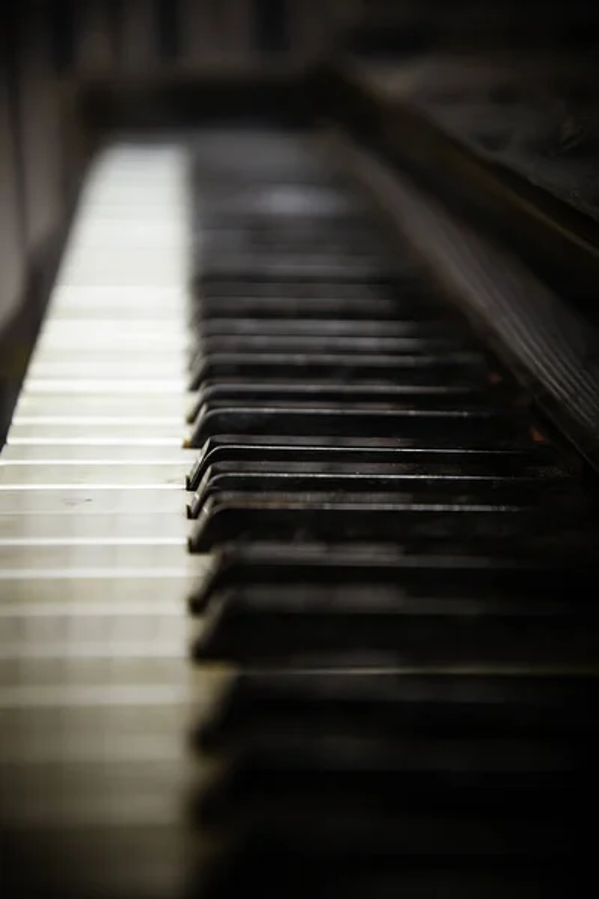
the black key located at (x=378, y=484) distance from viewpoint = 43.6 cm.
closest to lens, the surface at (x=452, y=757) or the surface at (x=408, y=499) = The surface at (x=452, y=757).
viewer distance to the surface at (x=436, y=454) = 45.6 cm.
